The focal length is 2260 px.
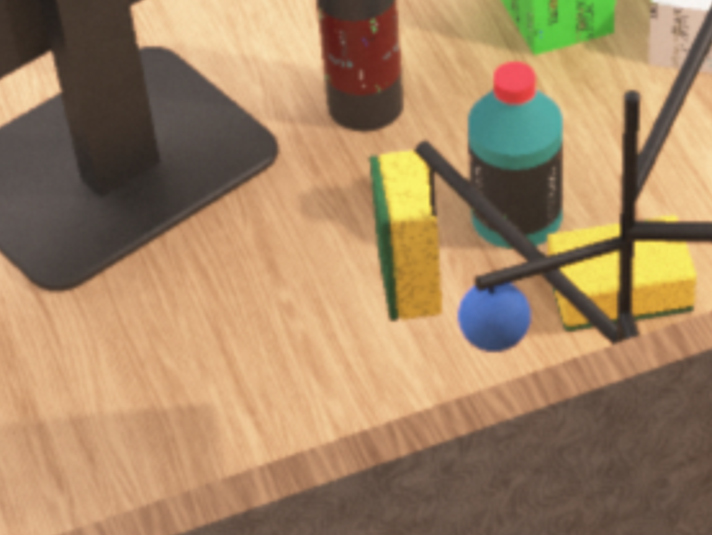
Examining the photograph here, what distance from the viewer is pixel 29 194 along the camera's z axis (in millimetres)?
1733

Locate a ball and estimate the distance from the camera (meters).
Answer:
(494,317), 1.211 meters

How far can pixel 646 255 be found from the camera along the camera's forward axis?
161.3cm

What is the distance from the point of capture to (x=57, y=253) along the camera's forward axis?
5.551 feet

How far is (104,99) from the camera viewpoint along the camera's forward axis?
166.7 cm

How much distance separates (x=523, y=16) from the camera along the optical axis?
1.81 m
